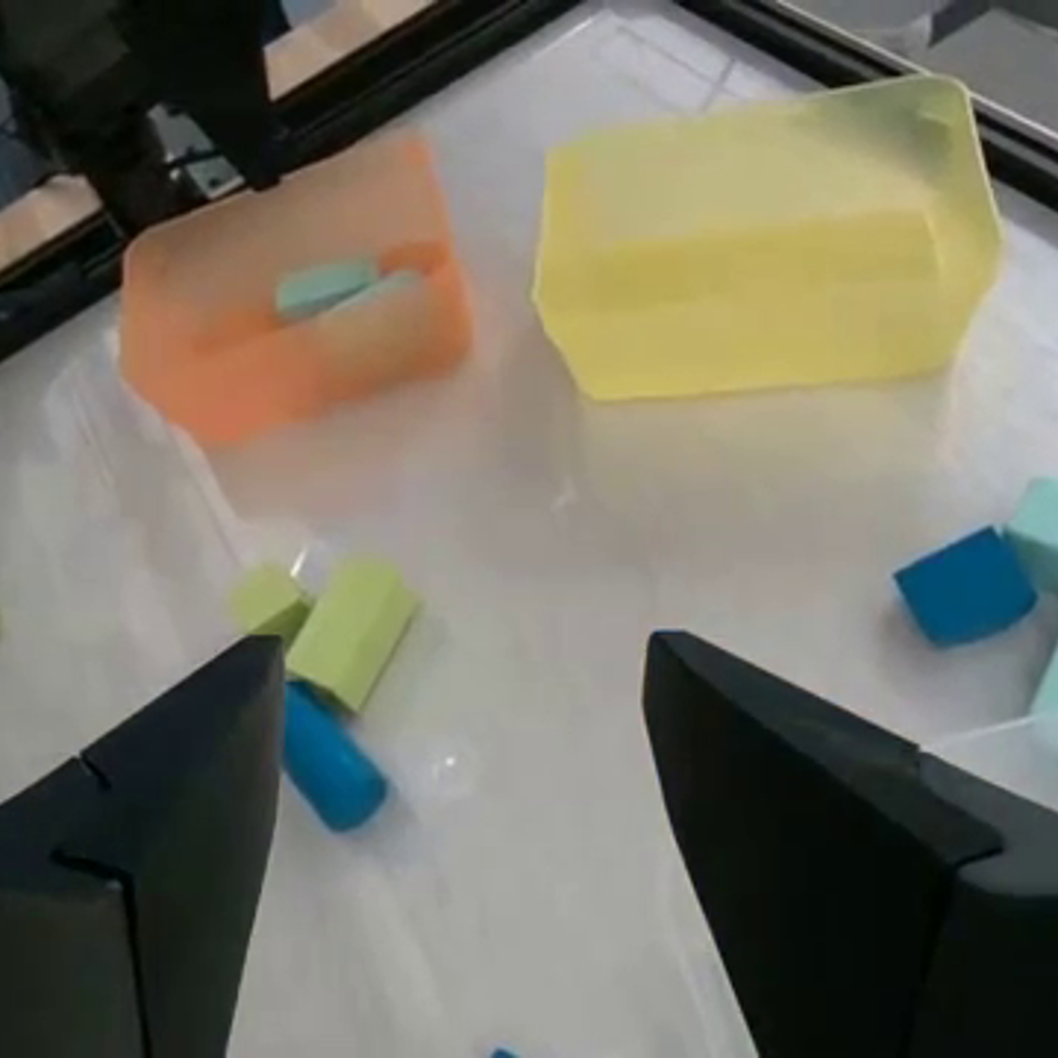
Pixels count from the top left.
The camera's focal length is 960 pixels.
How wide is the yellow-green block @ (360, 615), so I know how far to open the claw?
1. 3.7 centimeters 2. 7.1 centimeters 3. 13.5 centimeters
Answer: 1
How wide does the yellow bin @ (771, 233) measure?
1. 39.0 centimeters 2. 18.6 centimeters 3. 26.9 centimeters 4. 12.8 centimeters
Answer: 2
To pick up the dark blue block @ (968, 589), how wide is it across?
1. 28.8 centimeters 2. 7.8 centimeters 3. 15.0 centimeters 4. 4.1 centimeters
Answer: 4
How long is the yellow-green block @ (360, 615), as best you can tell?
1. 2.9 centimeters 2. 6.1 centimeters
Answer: 2
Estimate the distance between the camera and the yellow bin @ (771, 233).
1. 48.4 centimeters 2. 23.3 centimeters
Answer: 1
